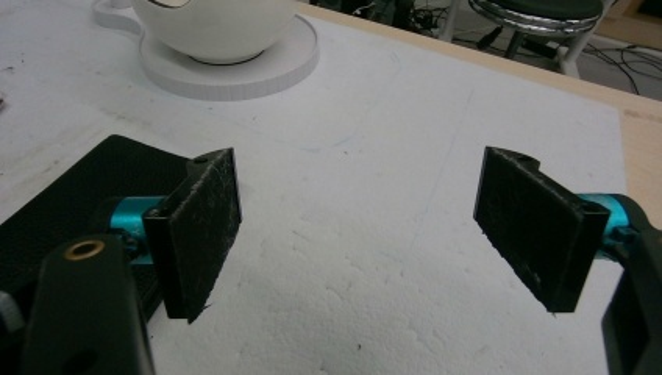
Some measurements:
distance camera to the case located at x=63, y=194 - 18.2 cm.
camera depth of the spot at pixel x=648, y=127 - 28.9 cm.
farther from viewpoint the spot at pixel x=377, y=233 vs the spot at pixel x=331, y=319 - The spot at pixel x=377, y=233.
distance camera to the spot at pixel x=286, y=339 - 15.9 cm.
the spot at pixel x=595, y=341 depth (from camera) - 16.6 cm.
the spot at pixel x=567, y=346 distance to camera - 16.4 cm.
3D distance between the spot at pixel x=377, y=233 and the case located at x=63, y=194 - 17.5 cm.
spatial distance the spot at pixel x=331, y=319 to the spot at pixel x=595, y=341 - 13.1 cm.
